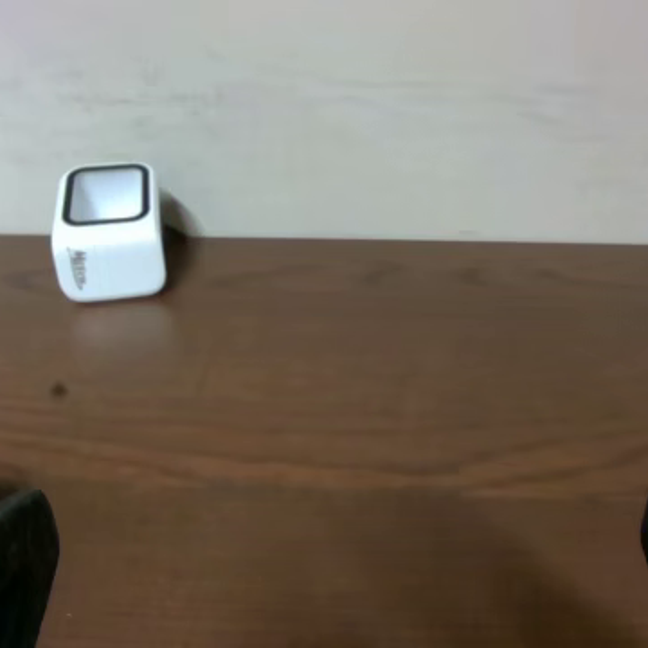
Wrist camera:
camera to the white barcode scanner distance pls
47.1 cm
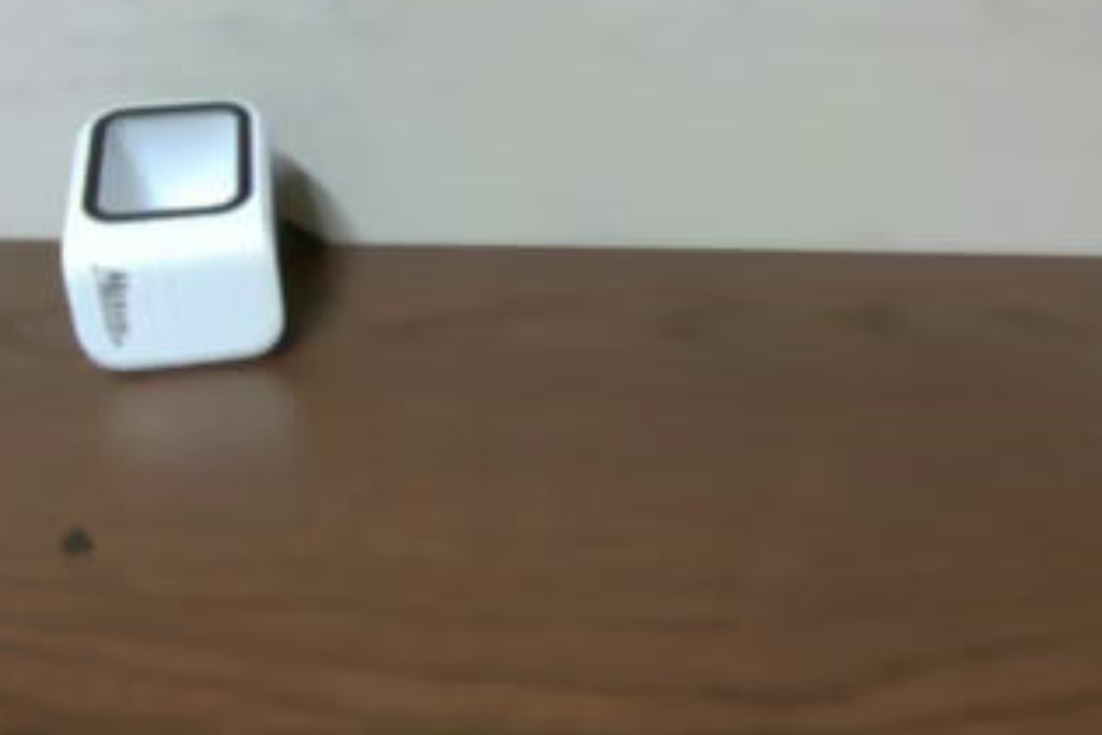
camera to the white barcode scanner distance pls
47.1 cm
